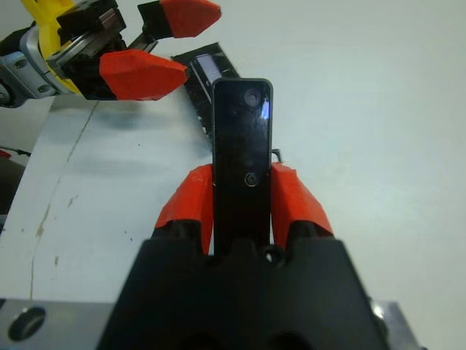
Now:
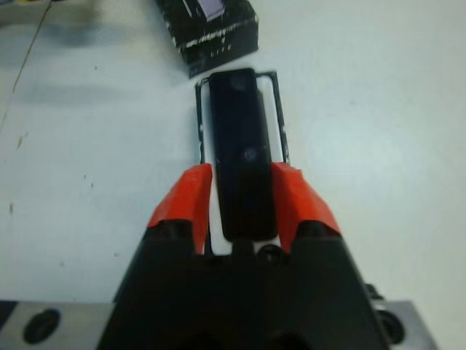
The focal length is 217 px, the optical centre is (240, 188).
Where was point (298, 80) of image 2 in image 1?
[297, 154]
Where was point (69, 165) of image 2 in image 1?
[111, 222]
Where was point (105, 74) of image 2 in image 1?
[145, 150]
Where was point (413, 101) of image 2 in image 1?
[391, 169]
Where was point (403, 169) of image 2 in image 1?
[390, 224]
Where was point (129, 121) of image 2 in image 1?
[163, 186]
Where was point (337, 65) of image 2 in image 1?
[326, 142]
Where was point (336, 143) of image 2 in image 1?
[332, 203]
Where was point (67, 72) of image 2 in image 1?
[114, 148]
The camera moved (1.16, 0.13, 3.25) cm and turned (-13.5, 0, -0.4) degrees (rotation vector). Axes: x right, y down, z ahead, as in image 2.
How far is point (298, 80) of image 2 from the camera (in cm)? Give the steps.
Match in image 1: (297, 154)
Lens distortion: small
Corrected for the turn = (297, 154) rotated by (13.5, 0, 0.4) degrees = (301, 99)
Disparity in y = 99 - 80 = 19 px
Pixels from centre = 99 - 188 = -89 px
Depth = (focal length × move down - pixels from centre × move ahead) / disparity = (217 × 0.13 - (-89) × 3.25) / 19 = (28.21 - (-289.25)) / 19 = 317.46 / 19 = 16.7 cm
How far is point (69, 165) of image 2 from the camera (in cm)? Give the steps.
Match in image 1: (111, 222)
Lens distortion: small
Corrected for the turn = (111, 222) rotated by (13.5, 0, 0.4) degrees = (112, 170)
Disparity in x = 112 - 69 = 43 px
Pixels from centre = 112 - 240 = -128 px
Depth = (focal length × move right - pixels from centre × move ahead) / disparity = (217 × 1.16 - (-128) × 3.25) / 43 = (251.72 - (-416)) / 43 = 667.72 / 43 = 15.5 cm
